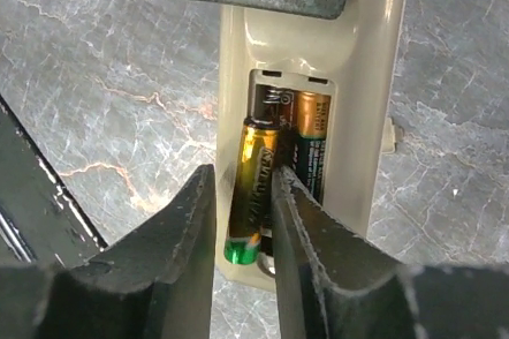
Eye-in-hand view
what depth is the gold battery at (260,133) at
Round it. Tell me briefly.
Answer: Somewhere near 14 centimetres.
